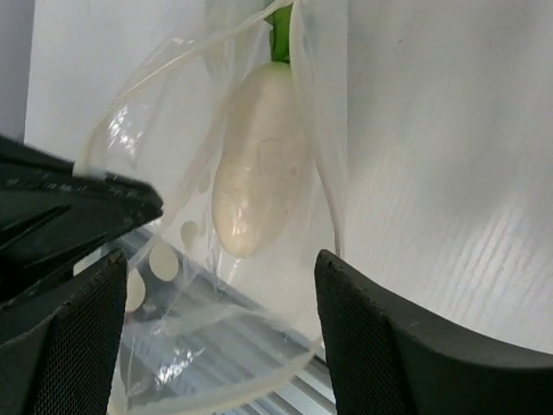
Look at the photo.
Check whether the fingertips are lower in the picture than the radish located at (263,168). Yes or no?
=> Yes.
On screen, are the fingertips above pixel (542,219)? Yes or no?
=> No.
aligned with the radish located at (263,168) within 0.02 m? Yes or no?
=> No.
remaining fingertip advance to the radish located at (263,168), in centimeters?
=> 9.1
